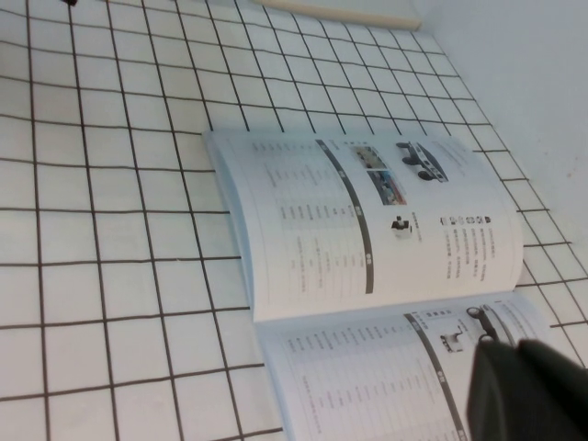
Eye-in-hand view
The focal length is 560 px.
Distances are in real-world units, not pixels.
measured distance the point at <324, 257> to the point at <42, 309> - 21.6 cm
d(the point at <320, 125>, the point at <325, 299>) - 22.6 cm
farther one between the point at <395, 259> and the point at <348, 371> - the point at <395, 259>
